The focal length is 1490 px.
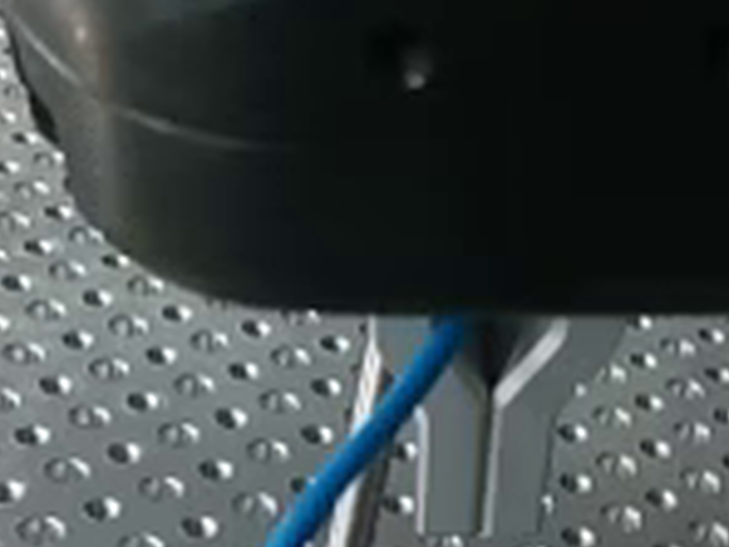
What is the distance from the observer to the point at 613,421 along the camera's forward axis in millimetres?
365

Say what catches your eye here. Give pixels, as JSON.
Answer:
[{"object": "thin plain post", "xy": [347, 534]}]

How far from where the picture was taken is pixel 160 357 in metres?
0.357

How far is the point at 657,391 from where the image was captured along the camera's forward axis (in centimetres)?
37.6

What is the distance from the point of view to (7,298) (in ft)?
1.196

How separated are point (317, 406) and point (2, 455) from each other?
0.074 metres

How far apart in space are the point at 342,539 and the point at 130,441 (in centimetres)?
7.9

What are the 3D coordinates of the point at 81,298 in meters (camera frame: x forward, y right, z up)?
(0.371, -0.070, -0.006)

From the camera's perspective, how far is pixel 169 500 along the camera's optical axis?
31.2cm

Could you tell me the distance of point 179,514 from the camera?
304 mm

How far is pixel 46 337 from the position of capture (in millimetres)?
353

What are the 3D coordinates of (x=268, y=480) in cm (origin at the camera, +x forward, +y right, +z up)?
(31.8, -2.1, -4.4)

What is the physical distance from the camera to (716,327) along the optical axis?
0.409 metres

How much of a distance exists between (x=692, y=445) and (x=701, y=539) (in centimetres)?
3.3
